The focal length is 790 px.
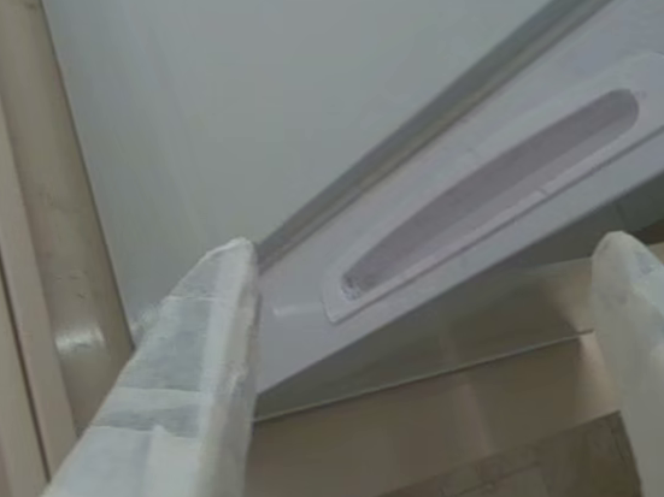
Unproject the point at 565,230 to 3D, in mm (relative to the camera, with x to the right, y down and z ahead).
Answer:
(61, -5, 205)

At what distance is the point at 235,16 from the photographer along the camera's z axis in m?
0.304

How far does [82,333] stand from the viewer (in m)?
0.408

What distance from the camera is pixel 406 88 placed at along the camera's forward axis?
233 millimetres

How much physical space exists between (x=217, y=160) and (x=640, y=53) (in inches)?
7.24

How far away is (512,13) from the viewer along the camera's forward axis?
0.201 m

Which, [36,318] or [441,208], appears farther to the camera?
[36,318]

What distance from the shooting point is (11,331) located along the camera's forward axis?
1.197 feet

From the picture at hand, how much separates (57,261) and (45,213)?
1.12 inches

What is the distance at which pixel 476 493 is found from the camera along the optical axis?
171.3 centimetres

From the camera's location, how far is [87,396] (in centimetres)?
40.1

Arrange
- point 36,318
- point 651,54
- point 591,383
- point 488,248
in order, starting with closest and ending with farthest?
point 651,54 < point 488,248 < point 36,318 < point 591,383

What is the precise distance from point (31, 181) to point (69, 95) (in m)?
0.053

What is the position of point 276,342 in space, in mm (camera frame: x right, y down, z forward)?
(-21, 37, 303)

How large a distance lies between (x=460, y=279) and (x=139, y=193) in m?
0.202

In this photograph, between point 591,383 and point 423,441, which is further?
point 591,383

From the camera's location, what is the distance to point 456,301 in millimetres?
259

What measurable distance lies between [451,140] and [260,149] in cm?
9.5

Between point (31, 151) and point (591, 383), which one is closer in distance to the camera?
point (31, 151)

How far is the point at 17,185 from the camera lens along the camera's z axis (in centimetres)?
40.0

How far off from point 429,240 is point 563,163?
0.052 m

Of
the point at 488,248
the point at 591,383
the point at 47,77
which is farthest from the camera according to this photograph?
the point at 591,383

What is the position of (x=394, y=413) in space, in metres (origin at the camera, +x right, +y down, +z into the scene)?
(0.040, 0.107, 0.500)
